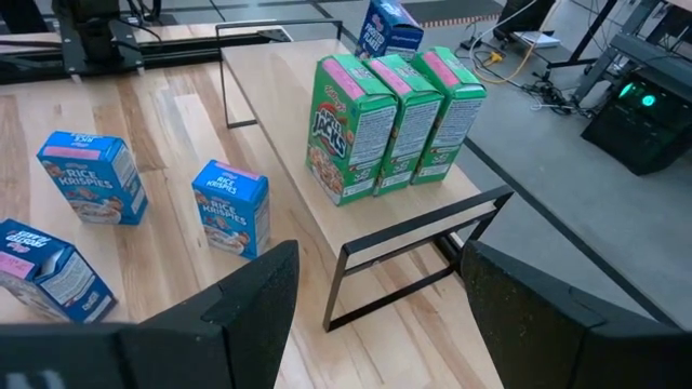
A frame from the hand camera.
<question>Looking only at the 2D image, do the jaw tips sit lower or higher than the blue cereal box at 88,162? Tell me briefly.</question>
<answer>In the 2D image, the jaw tips appear lower than the blue cereal box at 88,162.</answer>
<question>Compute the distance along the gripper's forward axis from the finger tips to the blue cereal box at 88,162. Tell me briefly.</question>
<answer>Estimated 27.3 centimeters.</answer>
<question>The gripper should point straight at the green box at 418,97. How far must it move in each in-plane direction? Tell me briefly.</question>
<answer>4.6 centimeters to the right and 3.0 centimeters up.</answer>
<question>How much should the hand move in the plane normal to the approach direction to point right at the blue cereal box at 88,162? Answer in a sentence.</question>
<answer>To center the blue cereal box at 88,162 on the tool axis, the gripper moves 29.9 centimeters to the left and 4.3 centimeters down.</answer>
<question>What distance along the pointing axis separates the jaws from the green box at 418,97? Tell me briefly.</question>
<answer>Estimated 21.0 centimeters.</answer>
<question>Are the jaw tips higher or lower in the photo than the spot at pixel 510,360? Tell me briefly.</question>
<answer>In the photo, the jaw tips appear higher than the spot at pixel 510,360.</answer>
